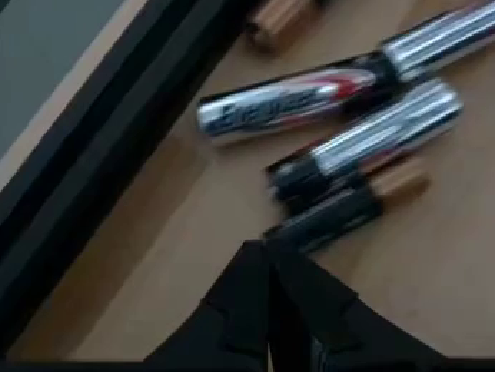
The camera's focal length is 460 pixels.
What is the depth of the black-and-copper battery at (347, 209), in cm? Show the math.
Physical span ≈ 1.0 cm
Opposite edges: (337, 190), (357, 227)
Apparent span = √((357 - 337)² + (227 - 190)²) = 42 px
Depth = focal length × physical span / apparent span = 460 × 1.0 / 42 = 11.0 cm
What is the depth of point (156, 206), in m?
0.129
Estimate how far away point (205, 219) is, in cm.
12.6
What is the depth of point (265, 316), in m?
0.070
